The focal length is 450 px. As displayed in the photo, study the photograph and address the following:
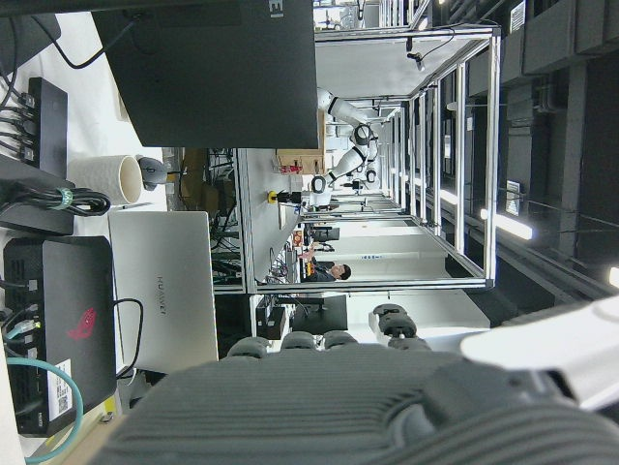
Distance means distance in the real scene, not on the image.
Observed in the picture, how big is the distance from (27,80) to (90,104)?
0.116 meters

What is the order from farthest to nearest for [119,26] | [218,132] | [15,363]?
[218,132] > [119,26] > [15,363]

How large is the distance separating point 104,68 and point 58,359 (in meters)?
0.484

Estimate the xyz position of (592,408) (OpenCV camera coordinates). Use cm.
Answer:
(5.7, 3.5, 9.0)

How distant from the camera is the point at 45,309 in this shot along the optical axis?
2.030 feet

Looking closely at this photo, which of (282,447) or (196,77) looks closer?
(282,447)

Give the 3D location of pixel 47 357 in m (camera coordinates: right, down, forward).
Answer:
(-0.364, 0.169, 0.618)

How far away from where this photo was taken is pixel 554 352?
9.5 cm

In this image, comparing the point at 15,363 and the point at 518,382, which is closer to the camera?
the point at 518,382

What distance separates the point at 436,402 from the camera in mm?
79

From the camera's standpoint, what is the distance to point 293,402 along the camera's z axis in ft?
0.290

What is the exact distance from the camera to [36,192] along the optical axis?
569 millimetres

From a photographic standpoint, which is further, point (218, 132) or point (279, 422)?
point (218, 132)

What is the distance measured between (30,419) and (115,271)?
12.18 inches

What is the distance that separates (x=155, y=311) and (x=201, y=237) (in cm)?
17.9

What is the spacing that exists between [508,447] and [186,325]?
847 mm

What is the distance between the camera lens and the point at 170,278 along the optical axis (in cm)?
83.6

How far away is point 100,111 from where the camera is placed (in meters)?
0.768

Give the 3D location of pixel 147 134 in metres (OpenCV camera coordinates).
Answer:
(-0.300, -0.187, 0.825)

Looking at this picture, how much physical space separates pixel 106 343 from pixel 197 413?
29.59 inches

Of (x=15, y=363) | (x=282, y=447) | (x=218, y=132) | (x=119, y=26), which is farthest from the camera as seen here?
(x=218, y=132)

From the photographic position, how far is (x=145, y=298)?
850 millimetres

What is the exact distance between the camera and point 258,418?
8.5 cm
